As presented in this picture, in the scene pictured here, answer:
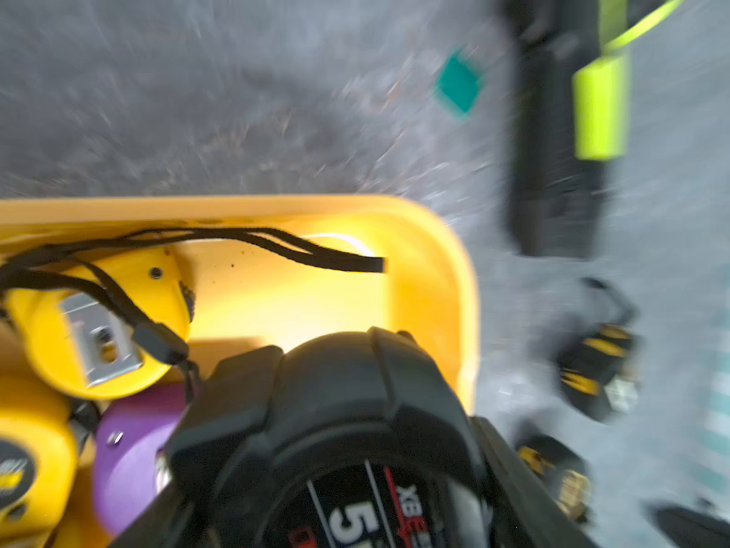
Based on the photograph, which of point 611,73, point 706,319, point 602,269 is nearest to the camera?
point 611,73

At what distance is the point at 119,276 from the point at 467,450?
0.134 meters

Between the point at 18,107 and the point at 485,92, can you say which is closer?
the point at 18,107

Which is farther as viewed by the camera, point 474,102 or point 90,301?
point 474,102

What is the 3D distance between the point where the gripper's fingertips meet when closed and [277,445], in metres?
0.044

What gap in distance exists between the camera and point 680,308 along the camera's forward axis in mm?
349

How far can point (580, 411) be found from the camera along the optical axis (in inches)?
10.90

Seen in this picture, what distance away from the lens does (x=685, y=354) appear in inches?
14.62

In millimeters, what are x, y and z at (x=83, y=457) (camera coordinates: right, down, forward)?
(-133, 81, 138)

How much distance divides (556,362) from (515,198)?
0.145 m

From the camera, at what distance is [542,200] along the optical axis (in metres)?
0.195

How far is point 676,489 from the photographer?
1.393 ft

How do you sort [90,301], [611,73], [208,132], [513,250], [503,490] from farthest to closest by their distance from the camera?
1. [513,250]
2. [611,73]
3. [208,132]
4. [90,301]
5. [503,490]

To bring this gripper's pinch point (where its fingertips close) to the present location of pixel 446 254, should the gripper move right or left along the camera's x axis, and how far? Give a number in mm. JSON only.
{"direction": "right", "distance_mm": 39}

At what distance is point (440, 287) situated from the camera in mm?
147

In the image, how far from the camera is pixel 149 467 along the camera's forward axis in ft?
0.414

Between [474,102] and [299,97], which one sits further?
[474,102]

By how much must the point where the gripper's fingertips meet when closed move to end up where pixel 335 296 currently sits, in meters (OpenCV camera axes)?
(-0.012, -0.036, 0.084)

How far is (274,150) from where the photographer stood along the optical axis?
153mm

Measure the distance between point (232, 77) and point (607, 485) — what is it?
48.5 cm

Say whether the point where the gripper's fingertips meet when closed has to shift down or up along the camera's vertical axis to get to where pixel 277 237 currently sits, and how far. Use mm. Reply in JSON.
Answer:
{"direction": "up", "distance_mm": 66}

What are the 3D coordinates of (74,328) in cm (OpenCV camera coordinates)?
(-11.0, 1.9, 11.0)

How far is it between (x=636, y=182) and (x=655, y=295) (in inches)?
4.62

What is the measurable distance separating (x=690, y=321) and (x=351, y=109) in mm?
437

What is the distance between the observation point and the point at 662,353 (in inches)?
13.74

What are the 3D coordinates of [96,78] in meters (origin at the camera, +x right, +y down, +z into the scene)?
(-0.112, -0.076, 0.120)

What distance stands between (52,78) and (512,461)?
197mm
